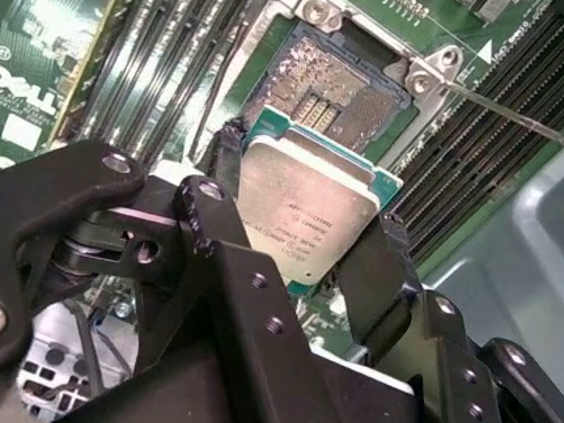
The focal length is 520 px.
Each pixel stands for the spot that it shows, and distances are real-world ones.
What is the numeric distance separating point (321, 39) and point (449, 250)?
4.43 inches

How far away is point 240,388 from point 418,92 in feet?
0.485

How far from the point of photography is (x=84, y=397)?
28.5 centimetres

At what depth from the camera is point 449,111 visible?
0.661ft

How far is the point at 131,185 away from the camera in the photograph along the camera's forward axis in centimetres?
10.2

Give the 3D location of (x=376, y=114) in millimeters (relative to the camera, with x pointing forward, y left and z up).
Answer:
(197, -35, 36)

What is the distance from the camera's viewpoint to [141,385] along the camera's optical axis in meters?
0.067

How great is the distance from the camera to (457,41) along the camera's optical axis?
187 millimetres

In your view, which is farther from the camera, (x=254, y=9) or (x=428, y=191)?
(x=428, y=191)

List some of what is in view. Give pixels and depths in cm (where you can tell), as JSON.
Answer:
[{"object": "thin locking lever", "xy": [516, 121]}, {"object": "cpu", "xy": [309, 215], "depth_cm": 14.9}]

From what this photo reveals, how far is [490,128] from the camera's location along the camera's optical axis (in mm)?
203

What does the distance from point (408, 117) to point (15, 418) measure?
0.173 meters

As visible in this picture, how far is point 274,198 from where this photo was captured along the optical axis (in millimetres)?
146

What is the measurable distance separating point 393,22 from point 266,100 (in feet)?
0.171

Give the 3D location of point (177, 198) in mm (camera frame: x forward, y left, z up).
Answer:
(111, 23, 3)

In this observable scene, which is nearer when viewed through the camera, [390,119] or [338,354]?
[390,119]

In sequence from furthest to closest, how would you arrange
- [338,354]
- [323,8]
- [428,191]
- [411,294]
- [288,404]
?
[338,354], [428,191], [323,8], [411,294], [288,404]

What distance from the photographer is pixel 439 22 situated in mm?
184
